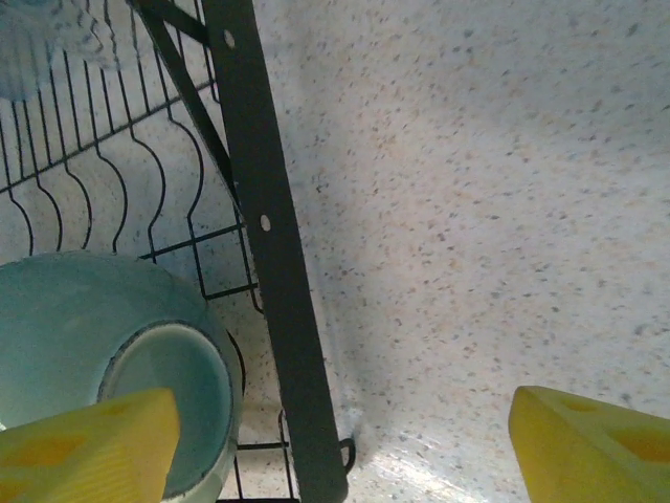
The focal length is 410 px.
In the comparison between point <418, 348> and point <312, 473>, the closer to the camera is point <312, 473>.
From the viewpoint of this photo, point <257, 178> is 19.6 cm away.
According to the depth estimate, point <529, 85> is 19.9 cm from the camera.
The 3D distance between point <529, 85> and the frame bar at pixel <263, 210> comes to 14.3 cm.
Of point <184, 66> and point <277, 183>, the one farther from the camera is point <277, 183>.
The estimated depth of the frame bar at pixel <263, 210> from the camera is 19.5 cm.
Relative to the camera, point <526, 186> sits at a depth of 20.1 cm.
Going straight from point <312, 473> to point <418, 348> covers 8.3 cm.
